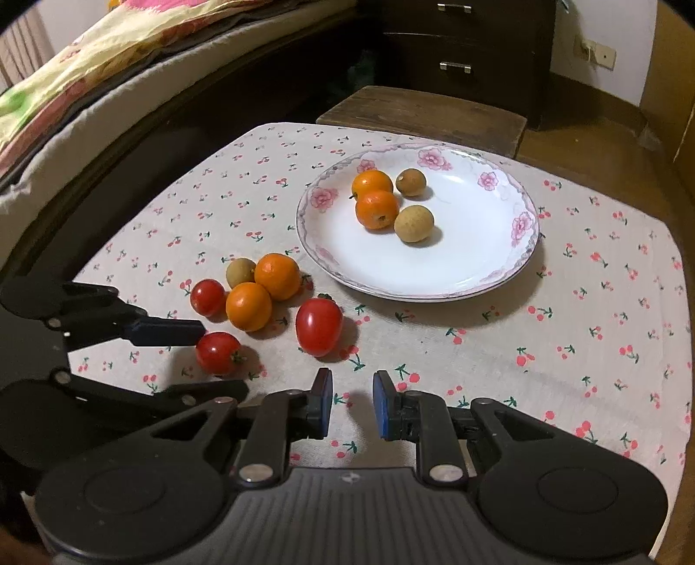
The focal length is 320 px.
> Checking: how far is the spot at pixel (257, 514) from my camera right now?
Looks like 1.8 inches.
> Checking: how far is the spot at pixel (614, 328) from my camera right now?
Looks like 7.1 inches.
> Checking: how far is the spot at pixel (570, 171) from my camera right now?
Looks like 26.3 inches.
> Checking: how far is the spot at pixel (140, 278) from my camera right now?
Looks like 10.7 inches.
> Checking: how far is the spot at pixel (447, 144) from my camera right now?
Looks like 12.8 inches.
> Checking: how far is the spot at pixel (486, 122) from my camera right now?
Looks like 14.4 inches.
